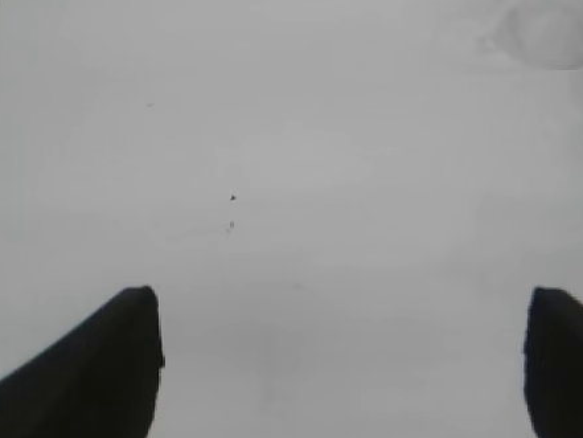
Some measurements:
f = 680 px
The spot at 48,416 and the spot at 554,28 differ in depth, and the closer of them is the spot at 48,416.
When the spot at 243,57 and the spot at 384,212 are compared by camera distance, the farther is the spot at 243,57.
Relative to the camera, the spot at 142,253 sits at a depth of 16.0 inches.
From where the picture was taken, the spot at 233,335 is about 14.6 inches away.
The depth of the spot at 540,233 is 15.0 inches.
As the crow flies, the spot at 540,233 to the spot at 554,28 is 6.7 inches.
